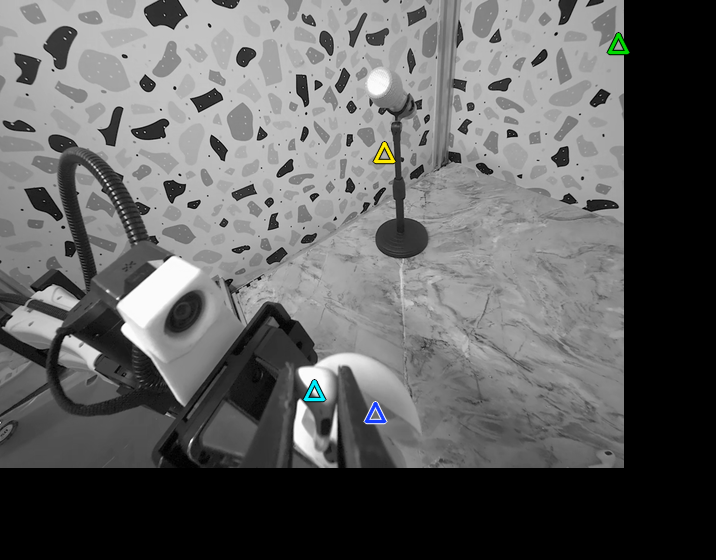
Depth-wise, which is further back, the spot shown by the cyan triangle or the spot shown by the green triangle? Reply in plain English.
Of the spot shown by the cyan triangle and the spot shown by the green triangle, the more distant from the viewpoint is the spot shown by the green triangle.
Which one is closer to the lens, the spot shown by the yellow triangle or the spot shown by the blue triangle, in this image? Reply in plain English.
Of the spot shown by the yellow triangle and the spot shown by the blue triangle, the camera is closer to the spot shown by the blue triangle.
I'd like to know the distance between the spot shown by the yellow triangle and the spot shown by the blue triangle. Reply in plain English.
A string stretched from the spot shown by the yellow triangle to the spot shown by the blue triangle would measure 70.9cm.
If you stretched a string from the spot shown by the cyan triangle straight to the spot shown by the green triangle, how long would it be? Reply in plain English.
The Euclidean distance from the spot shown by the cyan triangle to the spot shown by the green triangle measures 69.2cm.
